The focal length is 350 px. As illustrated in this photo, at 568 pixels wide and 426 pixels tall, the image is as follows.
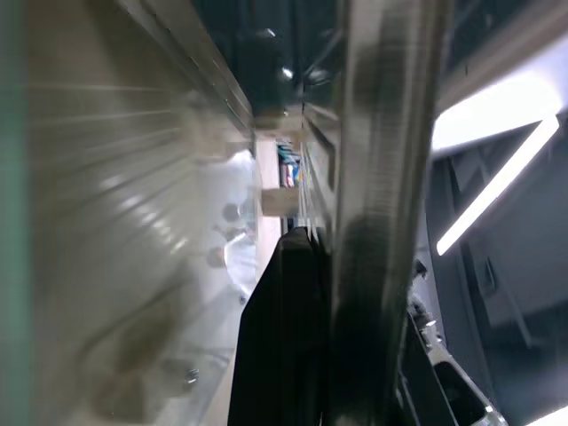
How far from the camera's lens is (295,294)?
64mm

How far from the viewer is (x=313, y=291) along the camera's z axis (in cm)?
6.4

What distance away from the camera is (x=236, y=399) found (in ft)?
0.185

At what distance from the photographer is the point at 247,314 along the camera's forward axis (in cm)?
6.5
